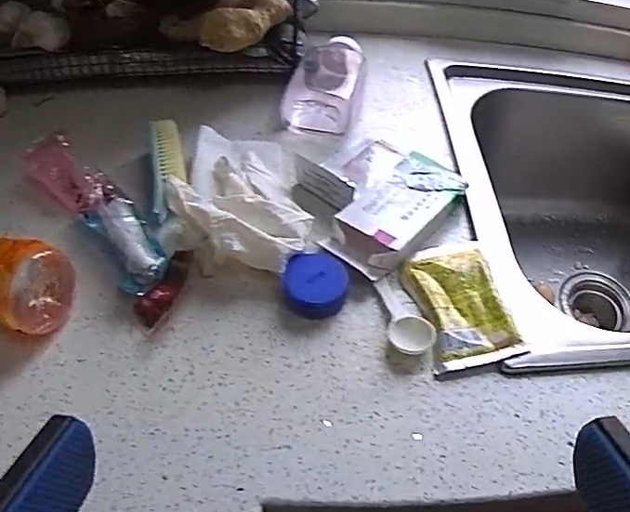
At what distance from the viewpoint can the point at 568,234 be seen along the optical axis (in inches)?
27.78

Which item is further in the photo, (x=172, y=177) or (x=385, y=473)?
(x=172, y=177)

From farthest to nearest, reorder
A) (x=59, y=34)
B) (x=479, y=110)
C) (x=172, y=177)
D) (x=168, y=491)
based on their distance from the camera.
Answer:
(x=479, y=110) → (x=59, y=34) → (x=172, y=177) → (x=168, y=491)

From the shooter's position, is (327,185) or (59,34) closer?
(327,185)

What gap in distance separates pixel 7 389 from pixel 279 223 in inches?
8.77

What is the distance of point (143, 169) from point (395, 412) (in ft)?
0.996

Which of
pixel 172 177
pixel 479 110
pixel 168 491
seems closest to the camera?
pixel 168 491

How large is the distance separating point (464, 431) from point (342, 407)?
7.6 centimetres

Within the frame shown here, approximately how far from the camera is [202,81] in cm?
58.4

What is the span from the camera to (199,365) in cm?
35.6

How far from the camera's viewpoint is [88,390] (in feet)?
1.116

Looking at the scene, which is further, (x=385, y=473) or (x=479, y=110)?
(x=479, y=110)

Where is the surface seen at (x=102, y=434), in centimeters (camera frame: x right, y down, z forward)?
(-13.1, 11.0, 32.1)

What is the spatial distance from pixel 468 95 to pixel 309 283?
33.2 centimetres

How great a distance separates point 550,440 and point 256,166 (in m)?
0.307

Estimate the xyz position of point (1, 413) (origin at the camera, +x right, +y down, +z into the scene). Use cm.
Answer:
(-20.7, 10.4, 32.4)

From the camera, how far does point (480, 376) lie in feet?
1.156

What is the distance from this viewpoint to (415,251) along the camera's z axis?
16.48 inches

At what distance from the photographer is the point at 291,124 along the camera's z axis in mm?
522

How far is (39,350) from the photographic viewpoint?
358 millimetres

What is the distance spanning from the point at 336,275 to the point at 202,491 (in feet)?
0.549

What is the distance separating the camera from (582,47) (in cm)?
65.9

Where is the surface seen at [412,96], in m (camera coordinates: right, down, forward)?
(0.101, -0.166, 0.569)
